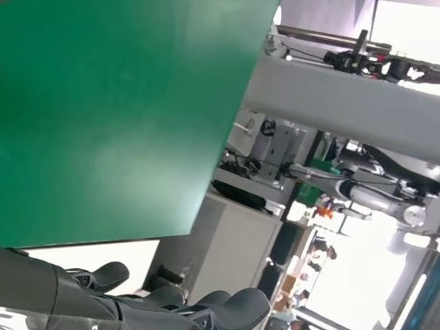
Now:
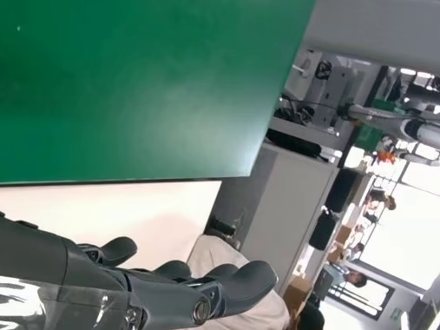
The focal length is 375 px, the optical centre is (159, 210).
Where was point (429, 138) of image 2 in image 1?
[360, 198]
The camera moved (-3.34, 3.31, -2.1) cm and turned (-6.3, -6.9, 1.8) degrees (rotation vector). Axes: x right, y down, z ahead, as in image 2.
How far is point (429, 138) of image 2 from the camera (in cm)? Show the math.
In image 1: (360, 198)
Lens distortion: small
Without the rotation = (360, 198) rotated by (6.3, 6.9, -1.8) degrees = (424, 146)
Shift in y = 146 - 138 = 8 px, too small to triangulate
Depth by eye ~ 124.6 cm
